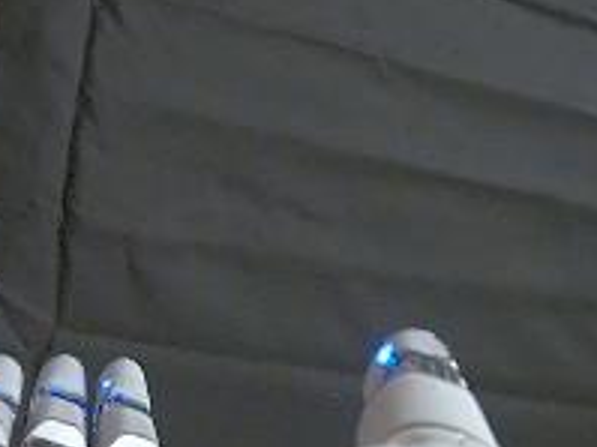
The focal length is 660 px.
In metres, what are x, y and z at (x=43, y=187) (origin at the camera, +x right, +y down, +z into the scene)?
(-0.228, -0.029, 0.571)

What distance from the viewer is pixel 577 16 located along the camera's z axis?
780mm

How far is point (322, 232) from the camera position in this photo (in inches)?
26.97

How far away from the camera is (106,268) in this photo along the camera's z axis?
596 millimetres

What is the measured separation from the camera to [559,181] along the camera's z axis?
2.564 feet

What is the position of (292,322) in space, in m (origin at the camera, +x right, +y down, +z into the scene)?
(-0.010, 0.095, 0.676)

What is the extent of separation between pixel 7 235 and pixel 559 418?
634 mm

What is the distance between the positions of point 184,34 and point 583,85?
424 mm

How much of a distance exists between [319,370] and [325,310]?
58 millimetres

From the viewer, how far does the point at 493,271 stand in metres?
0.760

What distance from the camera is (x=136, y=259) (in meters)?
0.608

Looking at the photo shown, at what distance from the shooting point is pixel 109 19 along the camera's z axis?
59.8 centimetres

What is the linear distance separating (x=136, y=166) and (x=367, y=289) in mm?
264

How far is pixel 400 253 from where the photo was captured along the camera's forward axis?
0.719 m

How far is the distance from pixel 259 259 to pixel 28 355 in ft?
0.780

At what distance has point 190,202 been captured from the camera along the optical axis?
62.9 cm

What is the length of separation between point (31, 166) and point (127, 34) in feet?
0.452

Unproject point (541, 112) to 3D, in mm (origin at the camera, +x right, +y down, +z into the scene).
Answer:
(240, -97, 770)
